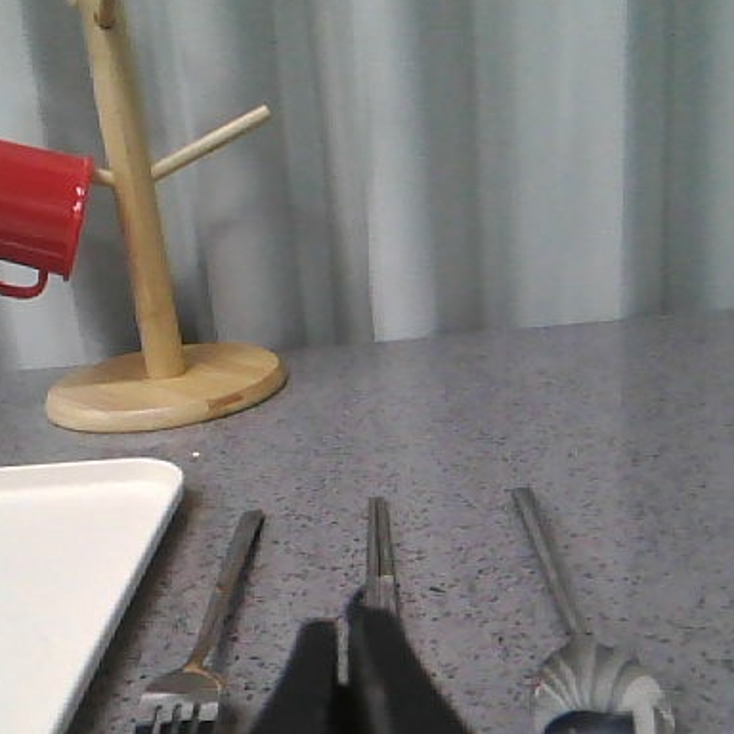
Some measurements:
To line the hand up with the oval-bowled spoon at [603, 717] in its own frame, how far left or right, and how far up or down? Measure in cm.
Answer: The in-plane displacement from the gripper axis to the oval-bowled spoon at [603, 717] amounts to 6.9 centimetres to the right and 9.2 centimetres down.
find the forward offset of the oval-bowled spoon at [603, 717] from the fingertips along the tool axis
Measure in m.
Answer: For the fingertips to be even with the oval-bowled spoon at [603, 717], the arm must advance 0.114 metres.
